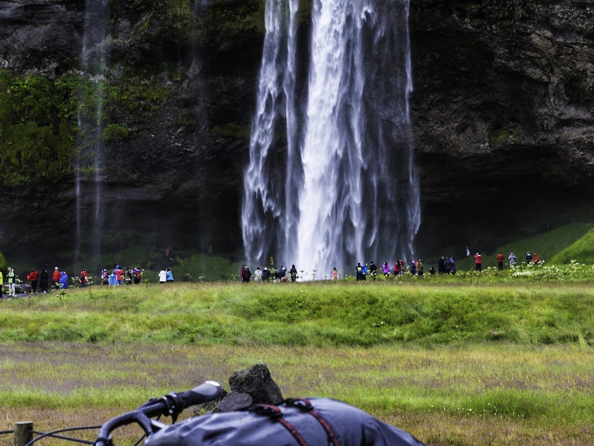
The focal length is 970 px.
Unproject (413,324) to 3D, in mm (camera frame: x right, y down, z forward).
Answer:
(3601, 3159, 29934)

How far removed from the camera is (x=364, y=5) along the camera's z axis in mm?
60317

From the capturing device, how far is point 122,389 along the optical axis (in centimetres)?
1691

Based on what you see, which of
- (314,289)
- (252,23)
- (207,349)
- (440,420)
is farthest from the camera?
(252,23)

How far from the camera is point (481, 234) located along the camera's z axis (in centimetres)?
7195

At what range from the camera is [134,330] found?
97.7 ft

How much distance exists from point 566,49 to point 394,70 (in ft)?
37.0

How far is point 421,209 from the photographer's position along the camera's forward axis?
235 feet

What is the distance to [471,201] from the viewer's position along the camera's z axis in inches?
2808

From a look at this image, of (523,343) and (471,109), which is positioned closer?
(523,343)

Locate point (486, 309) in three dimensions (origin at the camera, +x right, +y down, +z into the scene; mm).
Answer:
(5992, 2755, 30540)

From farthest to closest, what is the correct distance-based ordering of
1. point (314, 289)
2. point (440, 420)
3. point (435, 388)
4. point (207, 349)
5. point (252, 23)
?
point (252, 23), point (314, 289), point (207, 349), point (435, 388), point (440, 420)

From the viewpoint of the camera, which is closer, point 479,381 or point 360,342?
point 479,381

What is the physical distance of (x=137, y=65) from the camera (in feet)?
226

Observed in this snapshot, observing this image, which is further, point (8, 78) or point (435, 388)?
point (8, 78)

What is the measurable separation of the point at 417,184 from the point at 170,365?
47809 millimetres

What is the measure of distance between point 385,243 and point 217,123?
49.1 ft

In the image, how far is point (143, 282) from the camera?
63583 millimetres

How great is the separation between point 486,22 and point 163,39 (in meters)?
21.7

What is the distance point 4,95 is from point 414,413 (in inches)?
2413

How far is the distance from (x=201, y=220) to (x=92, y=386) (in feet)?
181

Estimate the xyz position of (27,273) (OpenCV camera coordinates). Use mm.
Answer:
(-19716, 3720, 71531)

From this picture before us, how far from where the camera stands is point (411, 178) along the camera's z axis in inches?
2631
